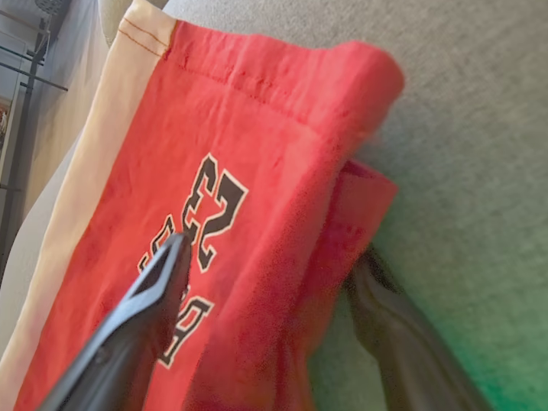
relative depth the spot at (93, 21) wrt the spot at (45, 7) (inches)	-21.0
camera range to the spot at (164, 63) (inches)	6.4
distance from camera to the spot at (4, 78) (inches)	88.0
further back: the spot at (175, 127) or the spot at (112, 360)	spot at (175, 127)
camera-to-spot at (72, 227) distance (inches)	7.1
